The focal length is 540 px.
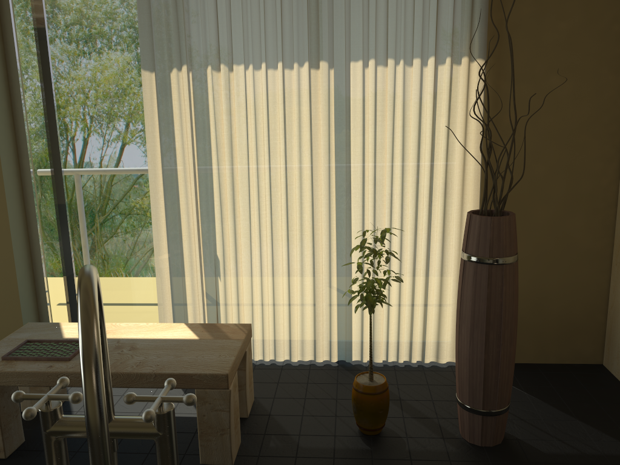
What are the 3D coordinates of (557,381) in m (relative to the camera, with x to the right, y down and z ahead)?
(1.28, 0.81, 2.77)

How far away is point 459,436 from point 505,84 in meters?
1.69

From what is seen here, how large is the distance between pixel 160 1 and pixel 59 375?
5.99 feet

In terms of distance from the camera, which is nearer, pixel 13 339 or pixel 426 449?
pixel 426 449

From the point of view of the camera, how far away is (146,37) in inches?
107

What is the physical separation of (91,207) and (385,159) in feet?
5.69

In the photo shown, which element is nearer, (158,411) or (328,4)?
(158,411)

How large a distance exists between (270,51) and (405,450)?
1957 millimetres

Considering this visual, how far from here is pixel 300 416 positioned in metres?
2.49

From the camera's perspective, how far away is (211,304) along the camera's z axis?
118 inches

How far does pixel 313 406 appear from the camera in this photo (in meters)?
2.58

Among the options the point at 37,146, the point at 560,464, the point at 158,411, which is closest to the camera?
the point at 158,411

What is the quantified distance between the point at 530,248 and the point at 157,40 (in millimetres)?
2221

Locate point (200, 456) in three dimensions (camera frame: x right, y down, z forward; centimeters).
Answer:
(-44, 93, 215)

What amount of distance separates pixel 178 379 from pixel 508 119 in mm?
1995

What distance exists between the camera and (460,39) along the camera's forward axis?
8.58 ft

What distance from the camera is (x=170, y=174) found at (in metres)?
2.87

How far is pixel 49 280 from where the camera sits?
10.7ft

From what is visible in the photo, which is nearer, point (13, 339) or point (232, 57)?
point (13, 339)

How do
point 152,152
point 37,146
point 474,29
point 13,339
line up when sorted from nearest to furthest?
1. point 13,339
2. point 474,29
3. point 152,152
4. point 37,146

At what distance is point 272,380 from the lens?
9.33ft

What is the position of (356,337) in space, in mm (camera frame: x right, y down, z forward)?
(257, 629, 2985)

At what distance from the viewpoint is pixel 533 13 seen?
2613 mm
